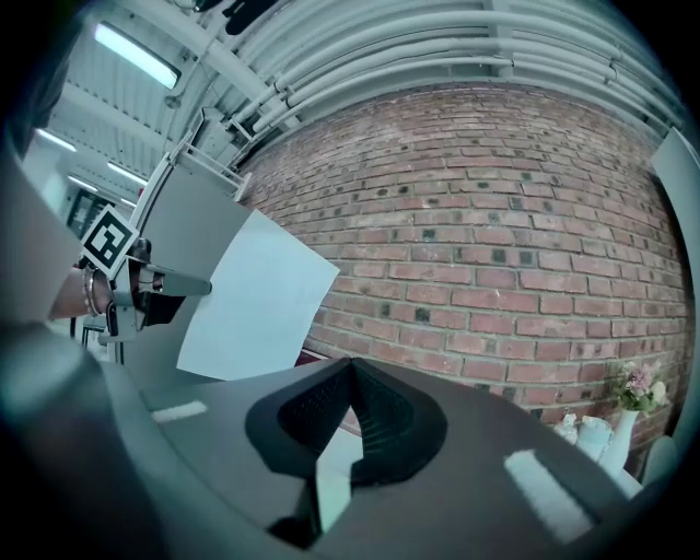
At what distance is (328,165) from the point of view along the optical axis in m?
0.756

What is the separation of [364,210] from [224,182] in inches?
50.36

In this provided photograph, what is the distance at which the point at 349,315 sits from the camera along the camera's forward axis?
50.6cm

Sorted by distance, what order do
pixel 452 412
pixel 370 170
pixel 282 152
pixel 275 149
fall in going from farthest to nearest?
pixel 275 149, pixel 282 152, pixel 370 170, pixel 452 412

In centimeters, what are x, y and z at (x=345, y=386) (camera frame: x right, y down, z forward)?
(-0.4, 7.0, 9.5)

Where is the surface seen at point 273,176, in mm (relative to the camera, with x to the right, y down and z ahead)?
(-570, -738, 1036)

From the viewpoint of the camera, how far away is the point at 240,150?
1365 mm

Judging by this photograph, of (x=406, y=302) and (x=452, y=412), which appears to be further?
(x=406, y=302)

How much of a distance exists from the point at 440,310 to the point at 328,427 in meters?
0.397

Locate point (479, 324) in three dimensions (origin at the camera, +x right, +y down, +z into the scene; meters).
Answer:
(0.315, 0.116, 0.340)

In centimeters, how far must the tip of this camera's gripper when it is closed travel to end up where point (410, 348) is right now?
36.4

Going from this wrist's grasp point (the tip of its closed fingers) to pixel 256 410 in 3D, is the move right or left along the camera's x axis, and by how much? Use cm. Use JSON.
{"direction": "left", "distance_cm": 2.8}

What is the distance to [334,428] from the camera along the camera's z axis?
0.085 m

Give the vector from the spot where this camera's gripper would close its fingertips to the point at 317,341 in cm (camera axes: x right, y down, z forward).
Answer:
(-10.9, 16.7, 42.8)

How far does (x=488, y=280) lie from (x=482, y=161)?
0.423 m

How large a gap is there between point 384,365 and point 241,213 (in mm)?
868

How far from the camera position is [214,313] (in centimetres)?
21.5

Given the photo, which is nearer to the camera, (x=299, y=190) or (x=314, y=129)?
(x=299, y=190)

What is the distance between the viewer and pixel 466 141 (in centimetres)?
44.6

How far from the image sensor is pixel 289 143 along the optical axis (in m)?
1.121

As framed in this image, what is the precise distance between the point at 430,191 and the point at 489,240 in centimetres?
24.0

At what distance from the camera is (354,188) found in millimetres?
627

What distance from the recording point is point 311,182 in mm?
781

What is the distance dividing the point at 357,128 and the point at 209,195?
0.833 meters

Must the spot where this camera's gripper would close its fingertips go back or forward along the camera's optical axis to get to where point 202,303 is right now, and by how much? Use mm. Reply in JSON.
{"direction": "forward", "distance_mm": 99}

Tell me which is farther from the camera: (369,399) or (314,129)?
(314,129)

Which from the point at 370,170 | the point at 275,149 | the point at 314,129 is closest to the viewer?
the point at 370,170
